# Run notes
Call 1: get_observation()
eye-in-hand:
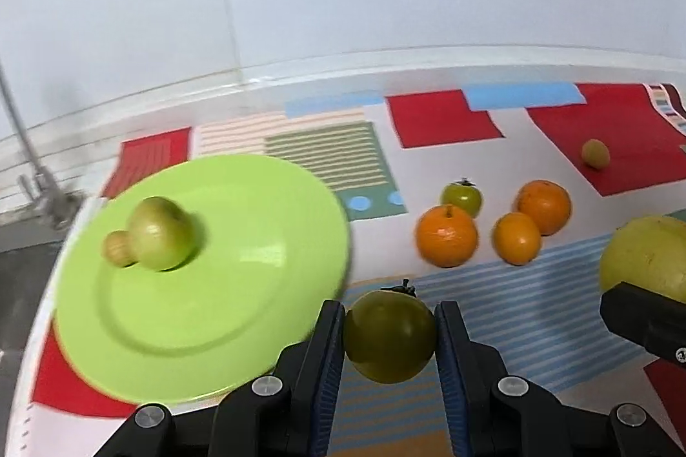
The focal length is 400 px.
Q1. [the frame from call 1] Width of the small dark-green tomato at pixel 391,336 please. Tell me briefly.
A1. Looks like 0.029 metres.

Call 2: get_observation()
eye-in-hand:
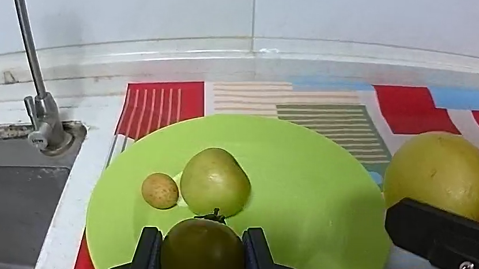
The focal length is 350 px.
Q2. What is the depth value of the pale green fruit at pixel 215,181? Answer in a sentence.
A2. It's about 0.237 metres away.

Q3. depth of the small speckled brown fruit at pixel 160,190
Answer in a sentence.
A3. The camera is 0.256 metres from the small speckled brown fruit at pixel 160,190.

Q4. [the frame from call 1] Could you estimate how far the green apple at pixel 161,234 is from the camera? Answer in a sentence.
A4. Its depth is about 0.225 metres.

